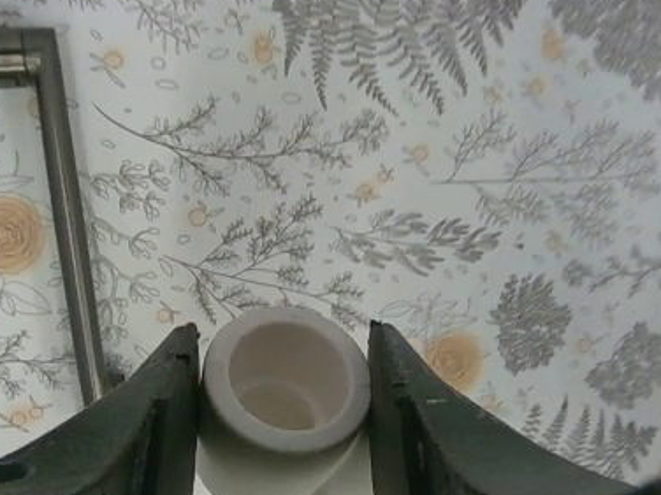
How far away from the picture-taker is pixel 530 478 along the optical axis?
2.85 inches

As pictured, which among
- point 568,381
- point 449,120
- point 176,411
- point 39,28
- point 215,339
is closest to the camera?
point 176,411

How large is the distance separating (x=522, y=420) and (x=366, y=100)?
0.223 m

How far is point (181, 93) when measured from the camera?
35.4 cm

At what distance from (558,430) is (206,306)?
24.6cm

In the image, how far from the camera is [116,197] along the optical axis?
346 mm

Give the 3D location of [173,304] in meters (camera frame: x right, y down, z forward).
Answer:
(-0.083, 0.030, 0.360)

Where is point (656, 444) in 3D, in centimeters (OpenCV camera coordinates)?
(22.4, 13.6, 48.0)

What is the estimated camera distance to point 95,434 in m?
0.089

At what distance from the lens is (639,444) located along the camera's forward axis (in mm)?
474

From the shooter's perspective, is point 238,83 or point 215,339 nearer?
point 215,339

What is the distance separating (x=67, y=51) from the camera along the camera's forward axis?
0.333 meters

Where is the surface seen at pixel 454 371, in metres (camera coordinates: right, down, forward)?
(0.075, 0.075, 0.421)

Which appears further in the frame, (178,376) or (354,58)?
(354,58)

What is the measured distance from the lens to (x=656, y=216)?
46.5 cm

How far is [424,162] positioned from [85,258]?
19.7cm

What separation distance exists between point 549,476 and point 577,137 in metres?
0.401

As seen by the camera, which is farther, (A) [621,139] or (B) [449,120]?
(A) [621,139]

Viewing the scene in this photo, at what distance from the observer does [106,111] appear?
342 millimetres

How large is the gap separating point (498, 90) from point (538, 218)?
8.3cm

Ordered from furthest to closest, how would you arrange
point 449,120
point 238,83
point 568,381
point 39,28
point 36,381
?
point 568,381 > point 449,120 > point 238,83 > point 36,381 > point 39,28

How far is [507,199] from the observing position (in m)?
0.425

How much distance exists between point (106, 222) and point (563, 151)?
0.914ft
